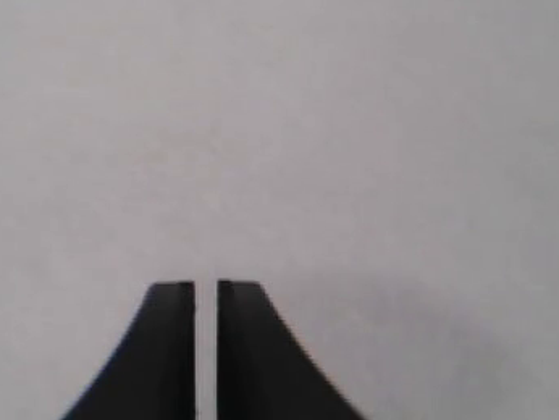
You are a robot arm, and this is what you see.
How far do you reckon the spot at pixel (x=383, y=193) is from the spot at pixel (x=277, y=29)? Use meters. Just the number.
0.075
How far apart are the spot at pixel (x=230, y=294) and the spot at pixel (x=375, y=23) in real space, point to point? Use meters. Just the number.
0.184
Would you say the spot at pixel (x=277, y=29) sits under 0.6 meters away from the camera? Yes or no?
yes
How far into the scene is the spot at pixel (x=375, y=23), counting from the camera? Use meters. Just the number.
0.274
The spot at pixel (x=383, y=193) nearer to the lens than the spot at pixel (x=475, y=412)? Yes or no?
no
